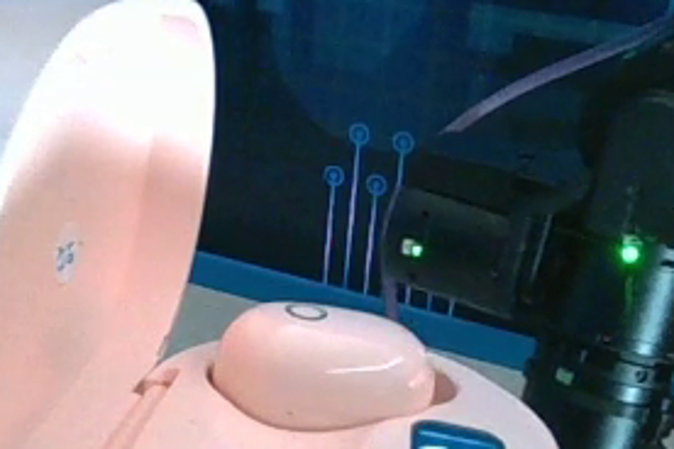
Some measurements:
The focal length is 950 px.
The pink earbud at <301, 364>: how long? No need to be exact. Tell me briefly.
Around 20 millimeters, longest side.
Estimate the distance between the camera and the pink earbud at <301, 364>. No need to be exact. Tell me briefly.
It's about 84 millimeters away.
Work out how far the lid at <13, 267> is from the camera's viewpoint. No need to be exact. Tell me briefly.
I'd estimate 71 millimeters.
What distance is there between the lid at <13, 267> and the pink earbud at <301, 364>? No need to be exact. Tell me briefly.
roughly 27 millimeters
